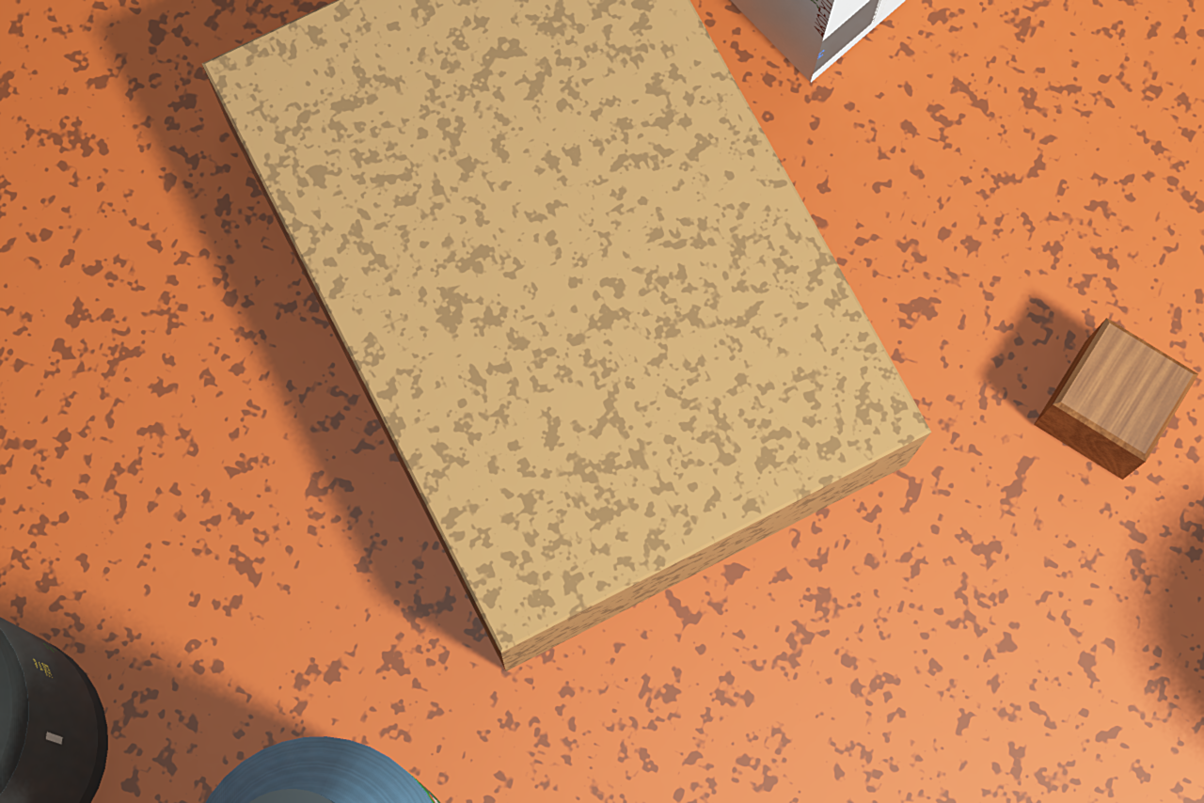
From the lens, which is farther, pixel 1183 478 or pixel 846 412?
pixel 1183 478

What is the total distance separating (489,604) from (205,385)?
0.400 ft

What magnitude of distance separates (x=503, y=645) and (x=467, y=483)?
0.146ft

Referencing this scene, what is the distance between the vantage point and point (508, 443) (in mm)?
615

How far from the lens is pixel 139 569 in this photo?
2.154 ft

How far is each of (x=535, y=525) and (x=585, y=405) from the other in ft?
0.12

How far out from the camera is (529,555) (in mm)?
609

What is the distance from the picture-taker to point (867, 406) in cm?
61.9

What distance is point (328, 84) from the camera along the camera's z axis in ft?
2.09

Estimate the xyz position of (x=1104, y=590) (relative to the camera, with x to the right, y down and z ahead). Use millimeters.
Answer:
(145, 54, 659)

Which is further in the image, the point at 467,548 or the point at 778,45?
the point at 778,45

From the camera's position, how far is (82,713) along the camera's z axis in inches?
24.16

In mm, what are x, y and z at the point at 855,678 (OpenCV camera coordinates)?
(72, 79, 653)

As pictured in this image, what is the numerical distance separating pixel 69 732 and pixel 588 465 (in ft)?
0.50

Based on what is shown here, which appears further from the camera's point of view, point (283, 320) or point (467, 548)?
point (283, 320)

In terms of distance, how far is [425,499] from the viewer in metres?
0.61

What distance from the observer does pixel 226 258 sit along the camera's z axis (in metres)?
0.68
